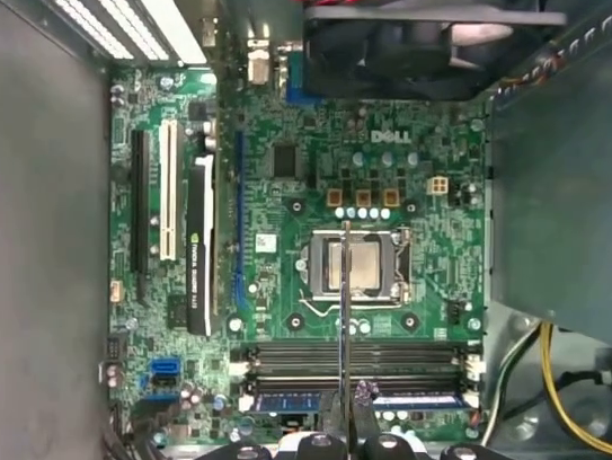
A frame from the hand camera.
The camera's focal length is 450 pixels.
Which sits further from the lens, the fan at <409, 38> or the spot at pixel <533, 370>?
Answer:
The spot at pixel <533, 370> is farther.
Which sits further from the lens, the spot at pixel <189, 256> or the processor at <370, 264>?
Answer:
The processor at <370, 264> is farther.
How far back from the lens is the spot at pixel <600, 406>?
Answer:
Its depth is about 305 millimetres.
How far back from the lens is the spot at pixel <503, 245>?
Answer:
It's 287 millimetres away.
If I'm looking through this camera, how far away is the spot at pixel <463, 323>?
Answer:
Close to 294 millimetres.
